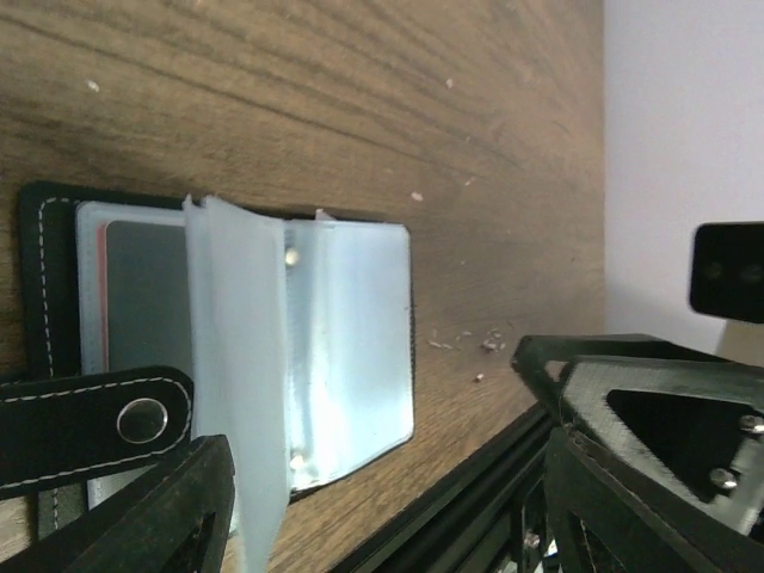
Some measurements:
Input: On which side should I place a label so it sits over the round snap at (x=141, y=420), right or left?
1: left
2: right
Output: 1
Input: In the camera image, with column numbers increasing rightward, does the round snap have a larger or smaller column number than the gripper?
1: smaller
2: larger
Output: 1
